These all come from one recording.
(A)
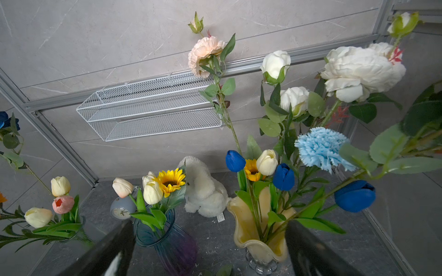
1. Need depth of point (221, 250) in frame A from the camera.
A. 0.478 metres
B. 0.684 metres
A
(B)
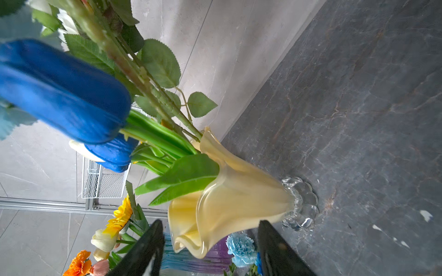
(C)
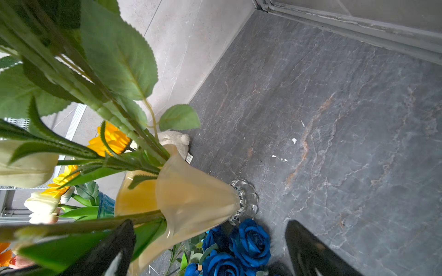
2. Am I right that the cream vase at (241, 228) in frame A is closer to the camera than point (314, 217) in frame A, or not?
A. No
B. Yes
A
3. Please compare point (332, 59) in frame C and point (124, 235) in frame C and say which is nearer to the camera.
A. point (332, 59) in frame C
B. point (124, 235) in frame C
B
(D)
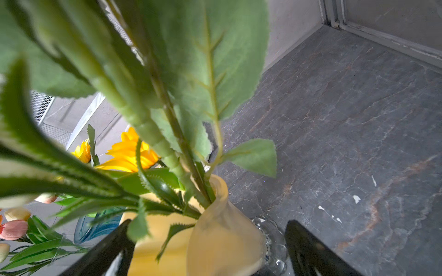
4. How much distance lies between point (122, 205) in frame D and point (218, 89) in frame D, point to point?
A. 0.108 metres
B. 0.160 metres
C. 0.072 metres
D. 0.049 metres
C
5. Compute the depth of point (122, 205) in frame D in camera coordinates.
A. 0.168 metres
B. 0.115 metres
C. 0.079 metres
C
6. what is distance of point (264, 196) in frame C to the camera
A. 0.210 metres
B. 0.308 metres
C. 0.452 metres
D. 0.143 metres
B
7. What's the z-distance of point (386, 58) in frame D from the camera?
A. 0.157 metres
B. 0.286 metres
B
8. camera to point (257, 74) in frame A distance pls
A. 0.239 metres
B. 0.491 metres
B
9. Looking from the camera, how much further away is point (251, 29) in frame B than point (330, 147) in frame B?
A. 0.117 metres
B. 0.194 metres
A
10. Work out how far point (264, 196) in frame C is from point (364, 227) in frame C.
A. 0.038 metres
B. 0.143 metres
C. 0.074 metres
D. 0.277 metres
B
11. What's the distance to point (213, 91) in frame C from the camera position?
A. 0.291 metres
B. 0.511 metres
B
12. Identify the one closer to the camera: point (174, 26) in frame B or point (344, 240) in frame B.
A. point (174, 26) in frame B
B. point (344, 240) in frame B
B
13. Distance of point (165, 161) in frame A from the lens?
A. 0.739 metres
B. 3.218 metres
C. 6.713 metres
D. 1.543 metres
A
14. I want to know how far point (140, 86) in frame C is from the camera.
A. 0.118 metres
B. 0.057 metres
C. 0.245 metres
A
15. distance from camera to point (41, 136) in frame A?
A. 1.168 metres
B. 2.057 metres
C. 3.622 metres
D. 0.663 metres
D
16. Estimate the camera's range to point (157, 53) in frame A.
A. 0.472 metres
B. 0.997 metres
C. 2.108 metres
A
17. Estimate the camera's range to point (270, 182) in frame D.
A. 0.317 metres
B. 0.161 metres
A
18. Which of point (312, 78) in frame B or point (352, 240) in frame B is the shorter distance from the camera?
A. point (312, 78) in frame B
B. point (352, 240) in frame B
B
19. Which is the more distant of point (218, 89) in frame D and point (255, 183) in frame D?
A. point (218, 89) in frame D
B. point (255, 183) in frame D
B
